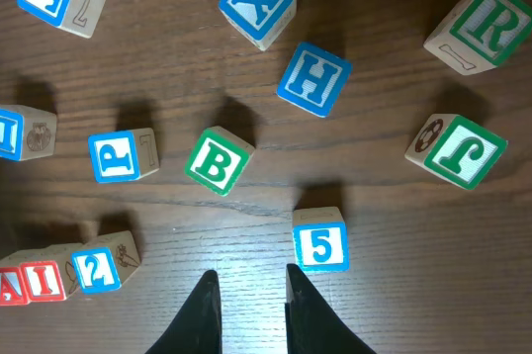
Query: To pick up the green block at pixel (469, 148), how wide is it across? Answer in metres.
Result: About 0.030m.
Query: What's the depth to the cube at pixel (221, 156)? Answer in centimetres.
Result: About 18.3cm.
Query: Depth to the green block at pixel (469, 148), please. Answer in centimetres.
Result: About 16.3cm.
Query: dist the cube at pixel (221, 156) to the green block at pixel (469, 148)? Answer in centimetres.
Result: About 13.0cm.
